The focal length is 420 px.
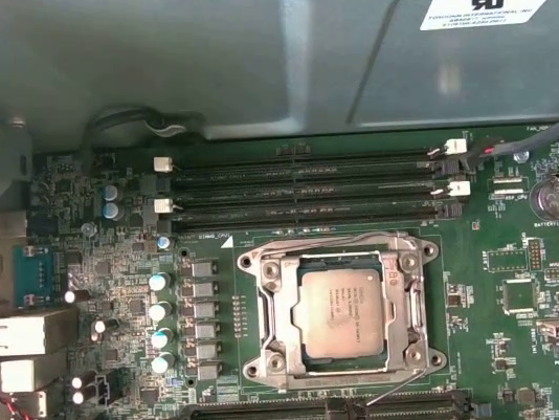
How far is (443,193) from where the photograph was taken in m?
0.202

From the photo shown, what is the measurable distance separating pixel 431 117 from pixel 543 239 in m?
0.086

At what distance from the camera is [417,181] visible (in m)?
0.211

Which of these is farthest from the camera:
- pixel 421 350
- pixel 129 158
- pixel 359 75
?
pixel 129 158

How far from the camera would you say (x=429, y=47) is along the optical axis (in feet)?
0.428

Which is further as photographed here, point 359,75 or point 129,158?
point 129,158

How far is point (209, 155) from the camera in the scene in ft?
0.720

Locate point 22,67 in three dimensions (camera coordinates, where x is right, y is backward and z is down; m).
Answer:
(-0.082, -0.136, -0.045)

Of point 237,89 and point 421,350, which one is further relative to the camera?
point 421,350

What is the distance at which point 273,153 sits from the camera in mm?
218

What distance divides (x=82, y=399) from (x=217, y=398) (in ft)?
0.212

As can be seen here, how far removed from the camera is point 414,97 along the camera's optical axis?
17.5 centimetres

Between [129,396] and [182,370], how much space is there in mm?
31

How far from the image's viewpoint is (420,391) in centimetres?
20.3

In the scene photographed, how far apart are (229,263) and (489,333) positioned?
5.41 inches

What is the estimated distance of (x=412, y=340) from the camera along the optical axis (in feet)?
0.665

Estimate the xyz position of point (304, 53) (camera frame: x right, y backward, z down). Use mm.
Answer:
(8, -134, -50)
